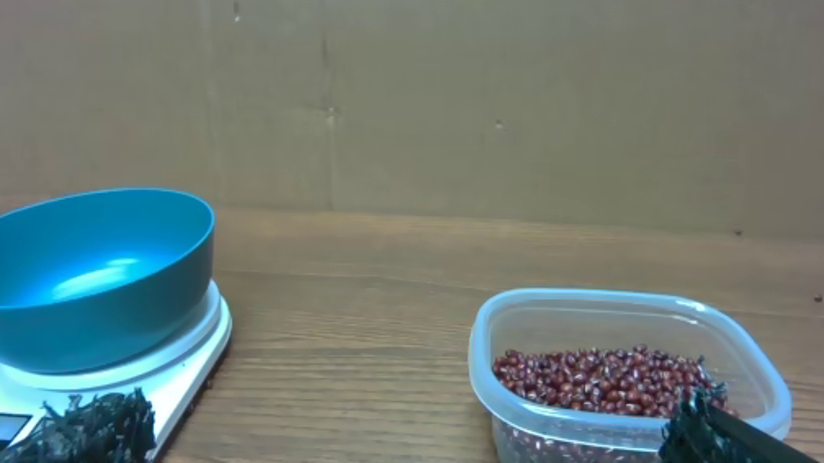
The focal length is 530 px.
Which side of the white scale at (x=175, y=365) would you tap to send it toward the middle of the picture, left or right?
left
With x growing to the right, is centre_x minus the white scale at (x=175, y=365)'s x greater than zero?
yes
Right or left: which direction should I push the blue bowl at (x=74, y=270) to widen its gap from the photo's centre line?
left
